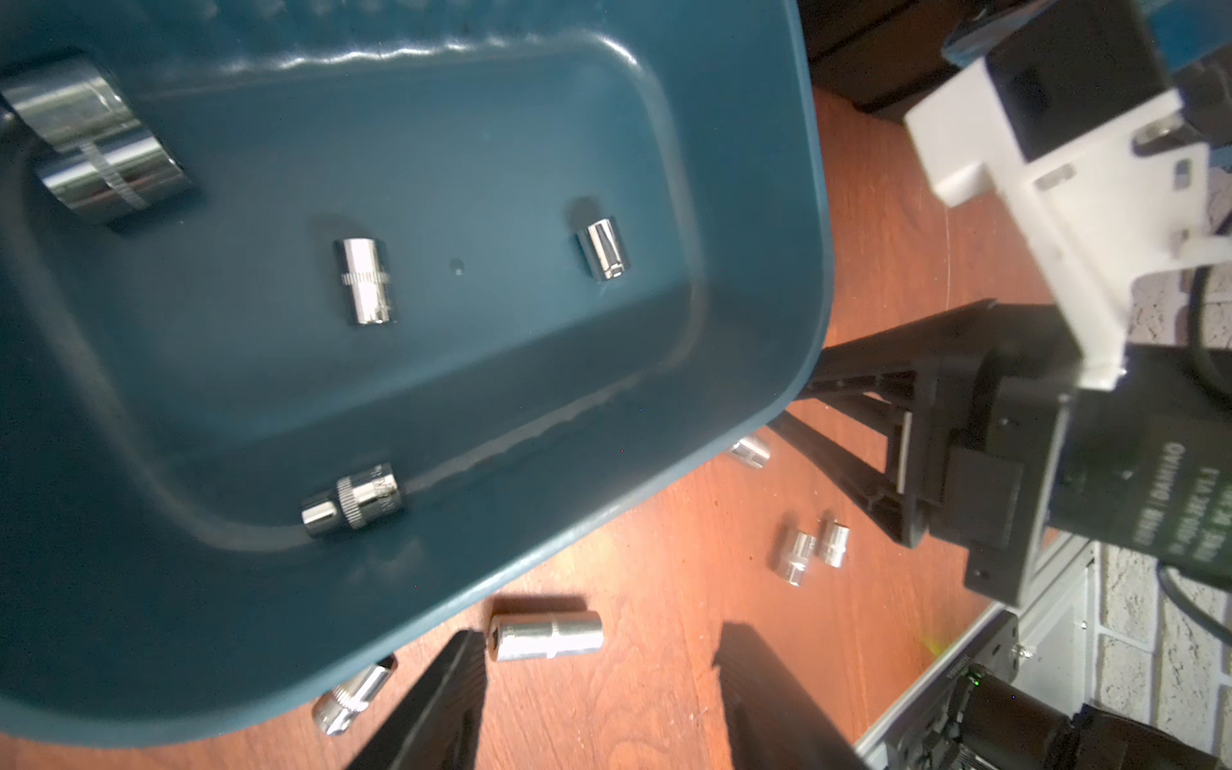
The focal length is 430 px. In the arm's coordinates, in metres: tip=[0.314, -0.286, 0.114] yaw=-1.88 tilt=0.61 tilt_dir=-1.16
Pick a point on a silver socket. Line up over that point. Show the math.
Silver socket: pixel (554, 634)
Spot straight below the gripper: (501, 503)
Error right in the image ≈ 0.018 m
Error up in the image ≈ -0.053 m
Image right, in the arm's axes = (cos(yaw), sin(yaw)) = (cos(-1.88), sin(-1.88)) = (-0.304, -0.953)
Image up, in the arm's axes = (-sin(yaw), cos(yaw)) = (0.953, -0.304)
Move = error right × image right + error up × image up = 0.018 × (-0.304, -0.953) + (-0.053) × (0.953, -0.304) = (-0.056, -0.001) m
Goal = tip + move = (0.314, -0.286) + (-0.056, -0.001) = (0.258, -0.287) m
Length of the move = √((-0.056)² + (-0.001)²) = 0.056 m
Lined up already (within 0.02 m)? 0.056 ≥ 0.02, so no
